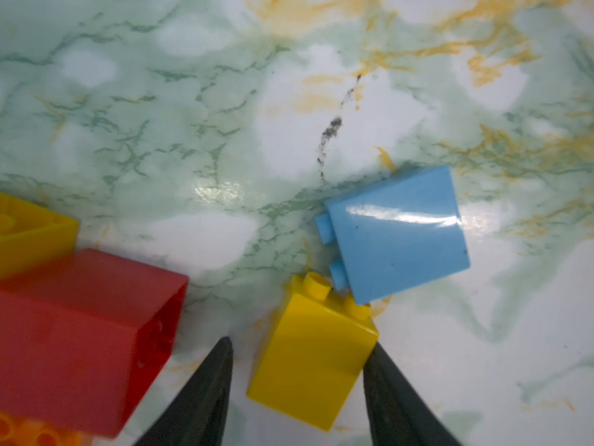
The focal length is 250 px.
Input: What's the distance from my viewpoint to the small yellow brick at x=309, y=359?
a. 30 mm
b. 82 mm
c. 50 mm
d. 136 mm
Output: b
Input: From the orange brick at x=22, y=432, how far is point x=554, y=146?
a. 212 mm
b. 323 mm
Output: a
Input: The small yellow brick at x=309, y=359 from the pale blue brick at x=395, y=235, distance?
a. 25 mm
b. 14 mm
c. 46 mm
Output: c
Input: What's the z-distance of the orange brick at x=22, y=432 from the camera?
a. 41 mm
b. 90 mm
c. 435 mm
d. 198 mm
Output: b
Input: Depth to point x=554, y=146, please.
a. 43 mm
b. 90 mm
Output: b
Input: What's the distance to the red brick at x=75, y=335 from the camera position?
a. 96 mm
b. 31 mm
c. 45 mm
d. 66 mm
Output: d
